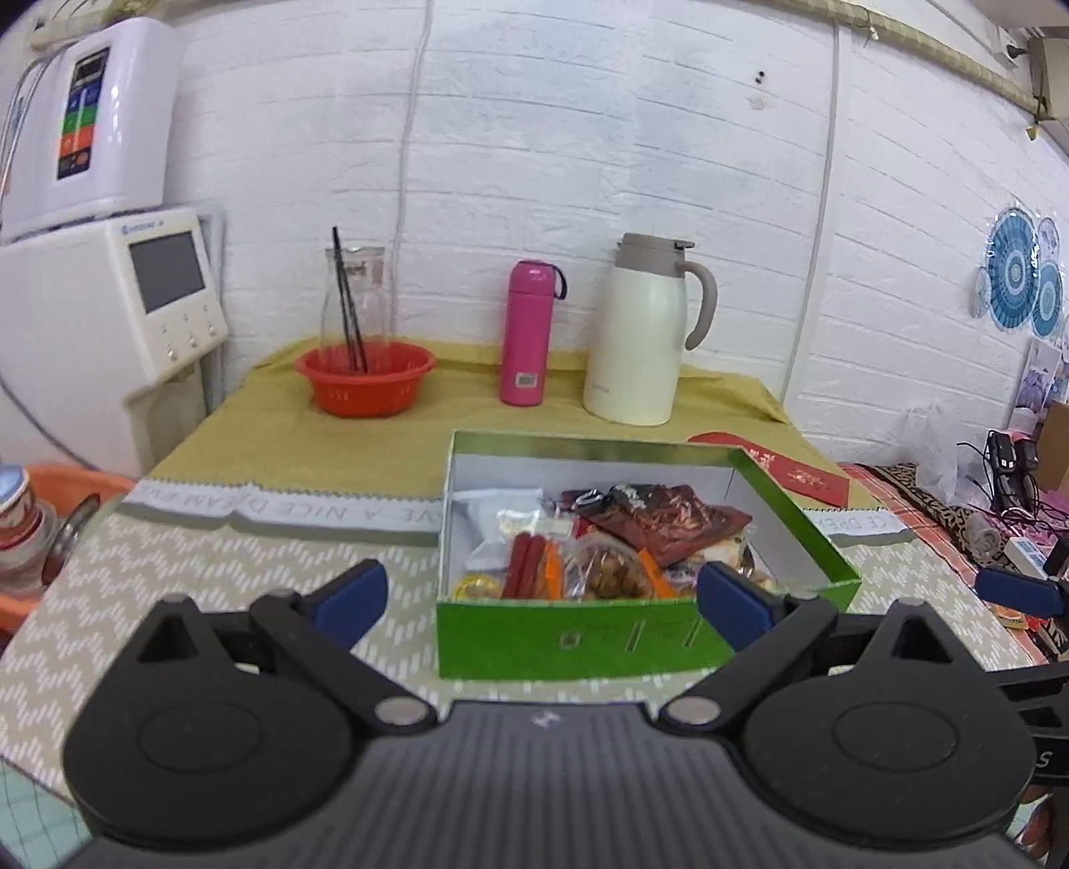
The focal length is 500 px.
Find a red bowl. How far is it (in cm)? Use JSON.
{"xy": [364, 381], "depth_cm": 54.0}
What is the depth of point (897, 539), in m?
0.462
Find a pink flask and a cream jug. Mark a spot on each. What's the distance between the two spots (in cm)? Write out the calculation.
Pink flask: at (527, 333), depth: about 65.7 cm
Cream jug: at (635, 333), depth: about 63.6 cm
Gap across the image: about 14.2 cm
Depth gap = 65.7 - 63.6 = 2.1 cm
Distance = sqrt(gap across the image^2 + depth gap^2) = sqrt(14.2^2 + 2.1^2) = 14.4 cm
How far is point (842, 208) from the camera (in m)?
0.685
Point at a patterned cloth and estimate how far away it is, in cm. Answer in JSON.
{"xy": [167, 569], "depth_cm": 29.3}
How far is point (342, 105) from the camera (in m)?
0.545
